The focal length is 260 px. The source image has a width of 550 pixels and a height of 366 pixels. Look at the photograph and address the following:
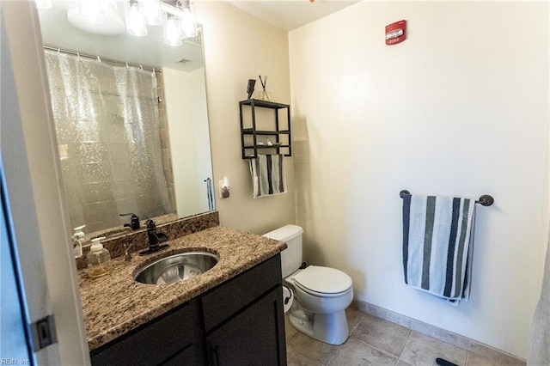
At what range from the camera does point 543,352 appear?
36.7 inches

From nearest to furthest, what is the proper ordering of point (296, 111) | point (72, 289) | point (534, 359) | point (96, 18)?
1. point (72, 289)
2. point (534, 359)
3. point (96, 18)
4. point (296, 111)

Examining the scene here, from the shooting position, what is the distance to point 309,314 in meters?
1.95

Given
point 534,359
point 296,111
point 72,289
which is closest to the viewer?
point 72,289

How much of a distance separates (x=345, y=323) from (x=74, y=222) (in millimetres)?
1687

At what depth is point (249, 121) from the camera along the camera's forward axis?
1865 millimetres

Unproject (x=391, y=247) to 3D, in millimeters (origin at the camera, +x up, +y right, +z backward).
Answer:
(-460, 825, -1828)

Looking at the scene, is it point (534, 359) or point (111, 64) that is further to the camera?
point (111, 64)

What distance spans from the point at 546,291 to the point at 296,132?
172 centimetres

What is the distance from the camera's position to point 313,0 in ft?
5.49

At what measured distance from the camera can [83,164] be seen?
1165 mm

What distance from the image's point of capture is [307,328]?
1.88 m

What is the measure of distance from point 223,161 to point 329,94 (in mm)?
968

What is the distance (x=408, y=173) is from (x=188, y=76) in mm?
1514

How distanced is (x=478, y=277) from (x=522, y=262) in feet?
0.76

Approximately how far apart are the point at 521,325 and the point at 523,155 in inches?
37.1

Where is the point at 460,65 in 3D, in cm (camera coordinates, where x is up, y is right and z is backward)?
(66, 105, -146)

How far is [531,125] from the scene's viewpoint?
4.28 feet

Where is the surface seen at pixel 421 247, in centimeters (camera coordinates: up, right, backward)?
(-41, 93, -164)

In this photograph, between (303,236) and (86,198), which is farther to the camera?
(303,236)

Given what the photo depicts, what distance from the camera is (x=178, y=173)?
5.02ft

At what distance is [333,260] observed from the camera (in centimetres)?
216

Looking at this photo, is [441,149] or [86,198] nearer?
[86,198]
